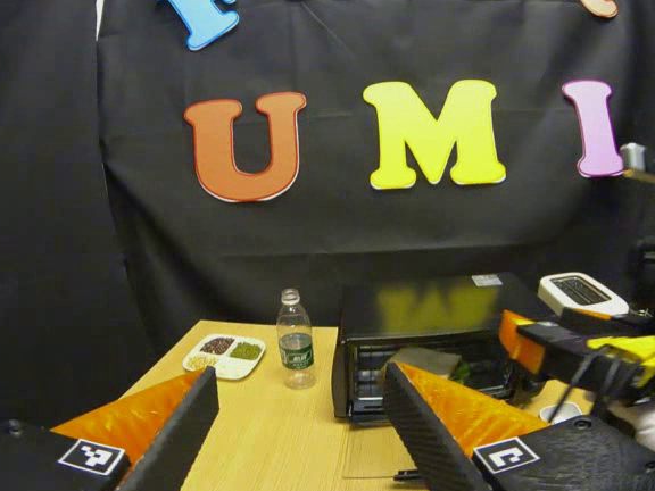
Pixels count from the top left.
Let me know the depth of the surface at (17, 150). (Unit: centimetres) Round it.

Its depth is about 54 centimetres.

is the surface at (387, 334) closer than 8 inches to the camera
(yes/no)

no

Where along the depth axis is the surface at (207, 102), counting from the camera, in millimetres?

787 millimetres, roughly.

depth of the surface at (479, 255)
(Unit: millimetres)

The depth is 812 millimetres.

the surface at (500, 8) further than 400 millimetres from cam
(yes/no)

yes

